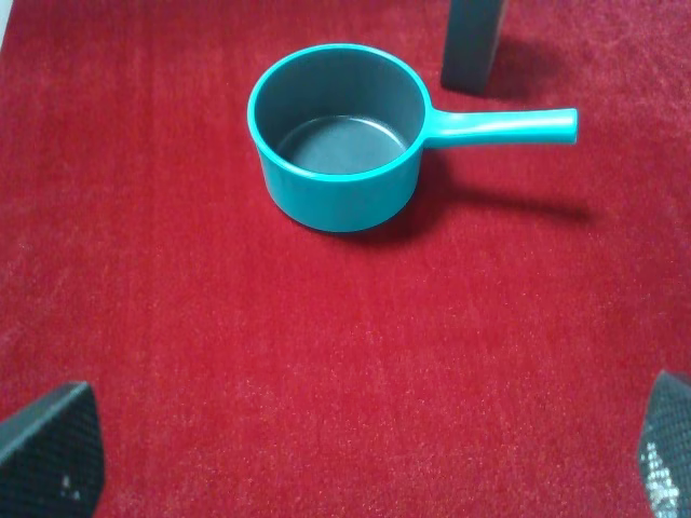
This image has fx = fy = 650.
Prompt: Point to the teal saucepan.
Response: 337,135

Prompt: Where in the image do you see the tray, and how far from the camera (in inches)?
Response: The camera can't see the tray from here.

